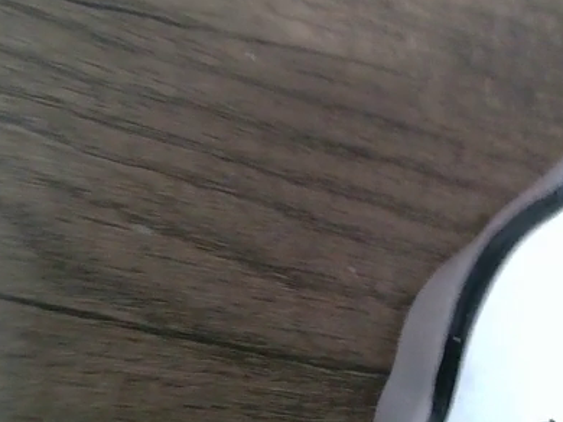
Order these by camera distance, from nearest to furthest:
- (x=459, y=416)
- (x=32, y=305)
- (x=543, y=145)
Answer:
(x=459, y=416)
(x=32, y=305)
(x=543, y=145)

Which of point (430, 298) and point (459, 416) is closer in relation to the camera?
point (459, 416)

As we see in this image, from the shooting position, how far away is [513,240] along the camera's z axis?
8.0 centimetres

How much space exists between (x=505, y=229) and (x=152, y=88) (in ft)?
0.24

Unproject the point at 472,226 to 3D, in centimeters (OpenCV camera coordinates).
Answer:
(4.4, 0.3, 12.6)

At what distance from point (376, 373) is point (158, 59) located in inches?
3.12

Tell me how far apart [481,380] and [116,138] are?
0.08 metres

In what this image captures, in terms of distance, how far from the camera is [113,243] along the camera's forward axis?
11.3cm

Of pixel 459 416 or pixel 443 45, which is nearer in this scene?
pixel 459 416

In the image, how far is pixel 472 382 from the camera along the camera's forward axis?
0.261ft

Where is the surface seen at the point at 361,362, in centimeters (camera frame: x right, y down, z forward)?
(1.7, 3.3, 11.9)

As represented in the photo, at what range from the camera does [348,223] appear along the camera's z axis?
0.398ft

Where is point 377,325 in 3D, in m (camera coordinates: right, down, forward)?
(0.021, 0.025, 0.121)

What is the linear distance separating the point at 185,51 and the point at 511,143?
0.248 ft

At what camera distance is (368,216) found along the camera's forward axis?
12.2cm

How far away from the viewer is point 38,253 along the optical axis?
110mm

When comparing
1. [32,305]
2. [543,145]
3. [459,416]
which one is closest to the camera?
[459,416]

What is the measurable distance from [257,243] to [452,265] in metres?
0.04

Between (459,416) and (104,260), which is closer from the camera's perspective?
(459,416)

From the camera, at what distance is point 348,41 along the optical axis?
0.409ft

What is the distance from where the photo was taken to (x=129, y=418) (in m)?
0.11

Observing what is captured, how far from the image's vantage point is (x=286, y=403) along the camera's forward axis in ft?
0.38

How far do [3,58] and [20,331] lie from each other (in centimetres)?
5.1
